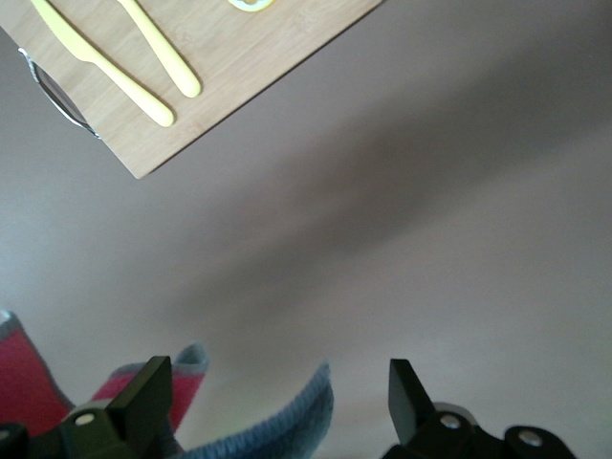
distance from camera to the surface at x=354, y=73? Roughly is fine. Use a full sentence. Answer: The distance between the camera and the surface at x=354, y=73 comes out to 0.36m.
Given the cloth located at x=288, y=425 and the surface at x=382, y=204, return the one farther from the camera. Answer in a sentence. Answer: When the cloth located at x=288, y=425 and the surface at x=382, y=204 are compared by camera distance, the farther is the surface at x=382, y=204.
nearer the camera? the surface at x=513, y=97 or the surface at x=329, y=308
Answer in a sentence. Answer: Between the surface at x=329, y=308 and the surface at x=513, y=97, the nearer to the camera turns out to be the surface at x=513, y=97.
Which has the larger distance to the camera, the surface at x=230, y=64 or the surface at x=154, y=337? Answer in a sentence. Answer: Of the surface at x=230, y=64 and the surface at x=154, y=337, the more remote from the camera is the surface at x=154, y=337.
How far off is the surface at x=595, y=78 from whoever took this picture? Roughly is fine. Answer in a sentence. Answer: From where the picture was taken, the surface at x=595, y=78 is about 0.33m away.
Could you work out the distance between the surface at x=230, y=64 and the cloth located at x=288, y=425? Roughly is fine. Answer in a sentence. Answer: In the real scene, the surface at x=230, y=64 and the cloth located at x=288, y=425 are separated by 0.33m, point to point.
